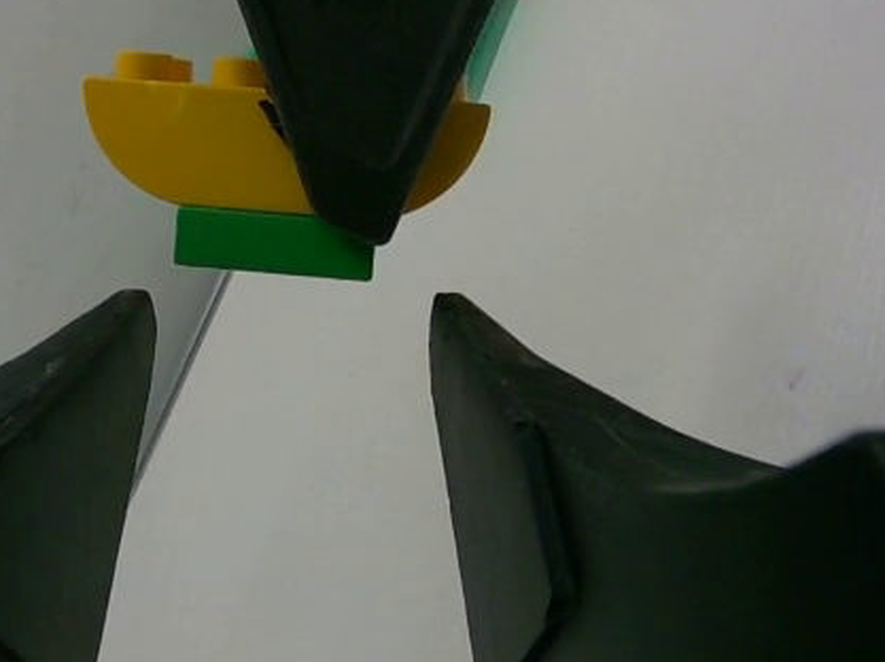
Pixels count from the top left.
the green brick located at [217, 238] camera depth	13.1 cm
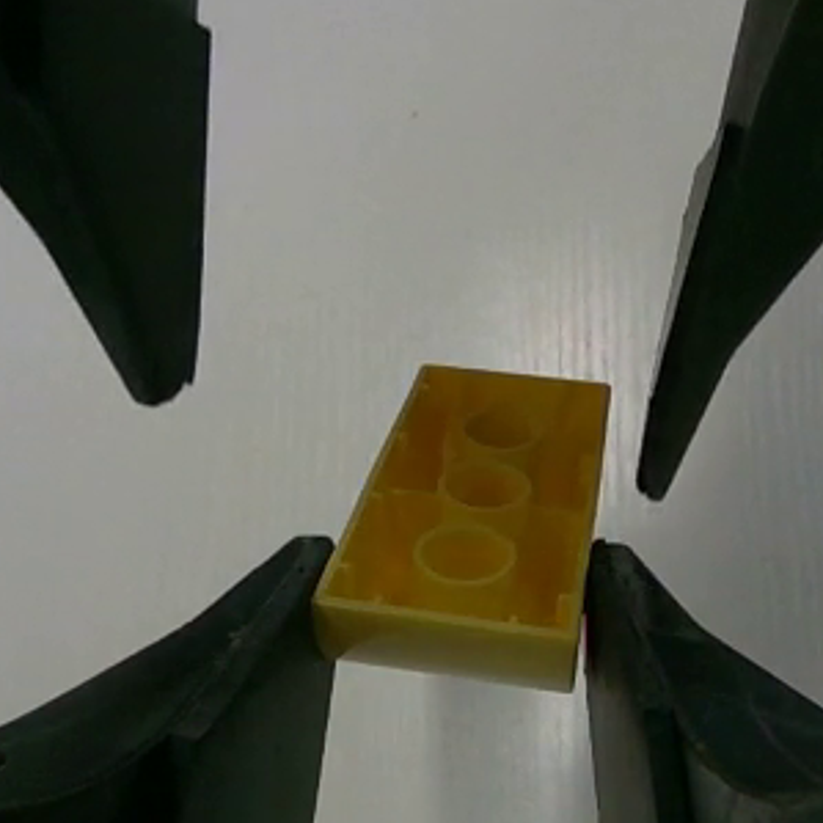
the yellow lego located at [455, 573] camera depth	13.5 cm
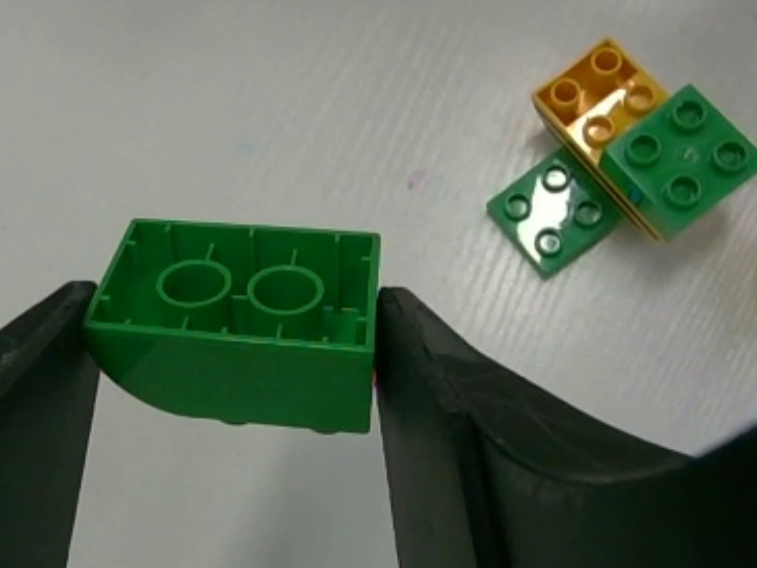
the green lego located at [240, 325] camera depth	13.7 cm
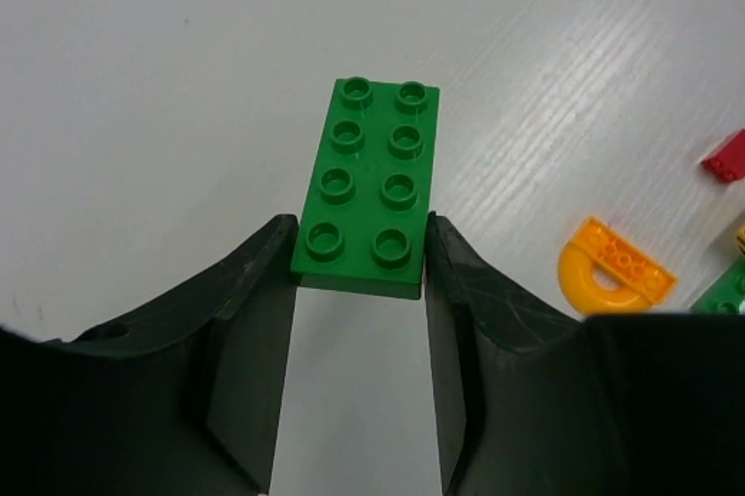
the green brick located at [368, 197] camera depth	14.1 cm
